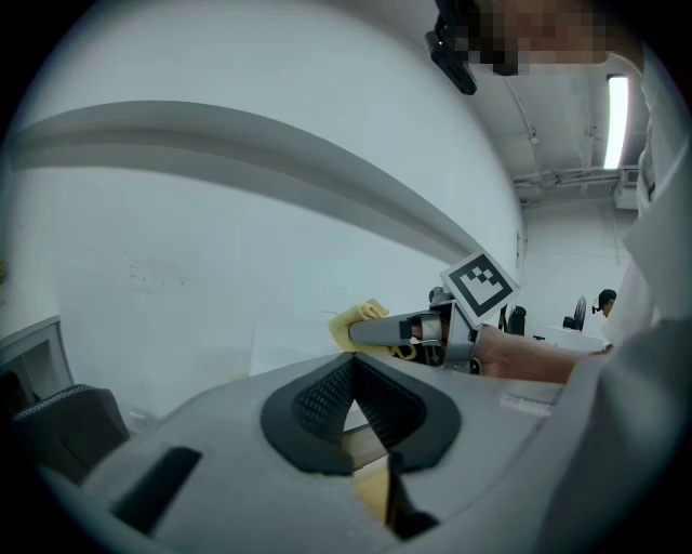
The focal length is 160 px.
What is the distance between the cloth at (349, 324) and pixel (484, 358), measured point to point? As the crow flies, the cloth at (349, 324) to pixel (484, 358) is 16.3 cm.
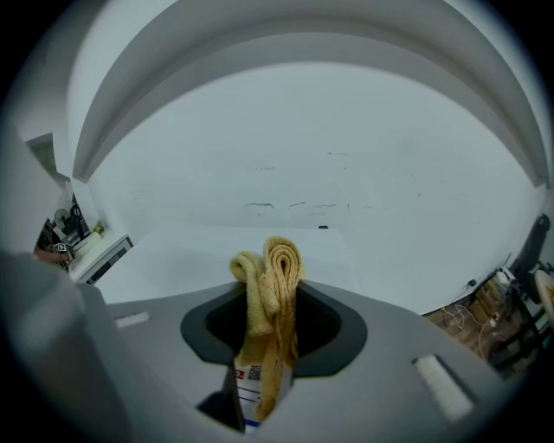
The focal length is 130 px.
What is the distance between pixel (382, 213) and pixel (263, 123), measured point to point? As the crow flies, pixel (382, 213) to pixel (263, 123) is 38.4 cm.
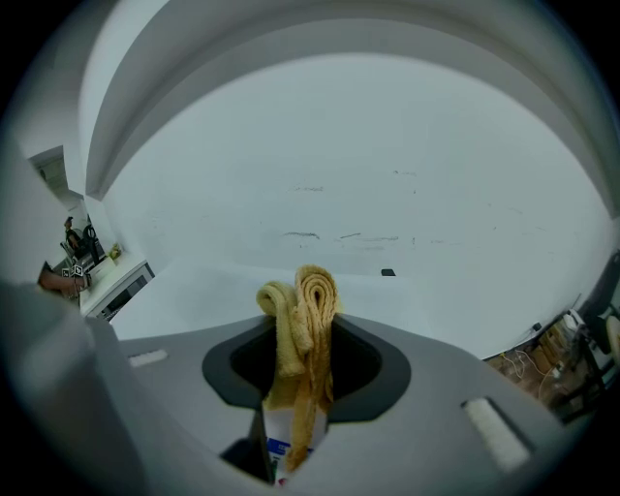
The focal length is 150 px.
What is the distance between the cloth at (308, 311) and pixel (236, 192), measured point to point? As the crow flies, the cloth at (308, 311) to pixel (236, 192) is 31.8 cm.
